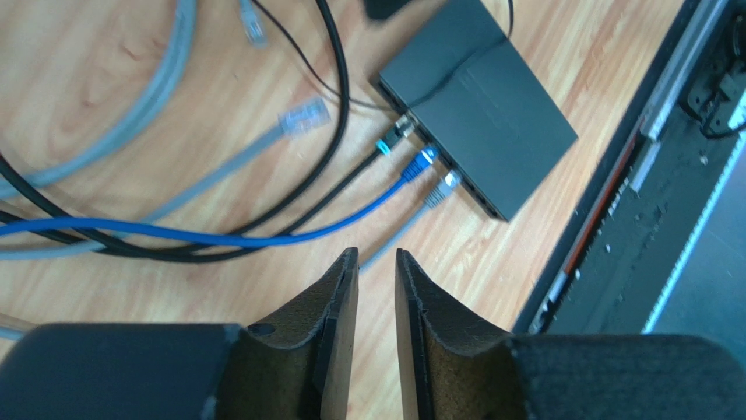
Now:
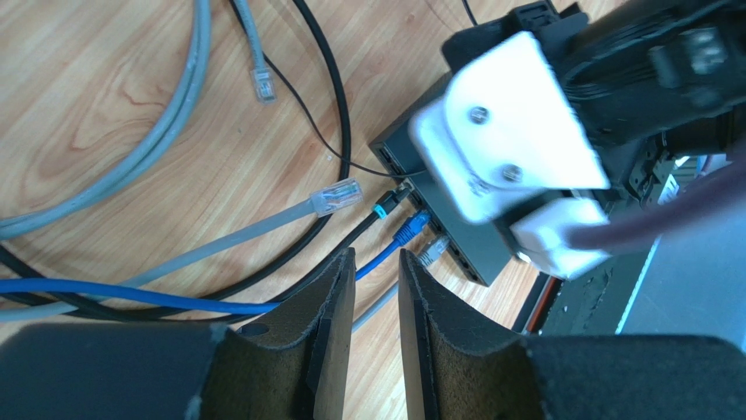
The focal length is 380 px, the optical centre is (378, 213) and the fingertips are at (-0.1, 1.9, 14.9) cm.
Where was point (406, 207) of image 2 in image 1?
[415, 143]
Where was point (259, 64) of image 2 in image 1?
[246, 6]
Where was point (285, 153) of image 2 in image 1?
[282, 95]
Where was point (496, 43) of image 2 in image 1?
out of view
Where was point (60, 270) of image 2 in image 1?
[90, 214]
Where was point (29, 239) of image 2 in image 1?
[60, 187]
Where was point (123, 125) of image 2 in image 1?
[127, 79]
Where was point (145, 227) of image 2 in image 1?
[158, 173]
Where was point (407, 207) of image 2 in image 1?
[416, 142]
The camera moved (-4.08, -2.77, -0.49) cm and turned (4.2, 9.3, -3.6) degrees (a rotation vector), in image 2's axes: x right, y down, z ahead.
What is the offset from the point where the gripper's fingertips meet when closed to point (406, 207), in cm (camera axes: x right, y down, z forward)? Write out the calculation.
In image 1: (415, 143)
Lens distortion: small
Without the rotation = (415, 143) rotated by (-4.2, -9.3, 3.6) degrees = (357, 172)
Parallax in x = 357 - 406 = -49 px
Pixels from centre = 357 - 378 = -21 px
Depth = (focal length · move right - pixels from centre · move ahead) / parallax = (380 · (-4.08) - (-21) · (-0.49)) / (-49) = (-1550.4 - 10.29) / (-49) = -1560.69 / (-49) = 31.9 cm
Right of the camera = (x - centre x) · depth / focal length = (406 - 378) · 31.9 / 380 = 2.4 cm
Down from the camera = (y - centre y) · depth / focal length = (207 - 213) · 31.9 / 380 = -0.5 cm
From the fingertips = (right, down, depth) - fingertips = (2.4, -0.5, 31.9) - (-0.1, 1.9, 14.9) = (2.5, -2.4, 17.0) cm
Between the fingers? no
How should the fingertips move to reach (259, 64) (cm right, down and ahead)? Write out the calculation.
In image 1: (246, 6)
Lens distortion: small
Without the rotation = (246, 6) rotated by (-4.2, -9.3, 3.6) degrees = (192, 18)
Parallax in x = 192 - 259 = -67 px
Pixels from centre = 192 - 378 = -186 px
Depth = (focal length · move right - pixels from centre · move ahead) / parallax = (380 · (-4.08) - (-186) · (-0.49)) / (-67) = (-1550.4 - 91.14) / (-67) = -1641.54 / (-67) = 24.5 cm
Right of the camera = (x - centre x) · depth / focal length = (259 - 378) · 24.5 / 380 = -7.7 cm
Down from the camera = (y - centre y) · depth / focal length = (64 - 213) · 24.5 / 380 = -9.6 cm
From the fingertips = (right, down, depth) - fingertips = (-7.7, -9.6, 24.5) - (-0.1, 1.9, 14.9) = (-7.6, -11.5, 9.6) cm
Between the fingers? no
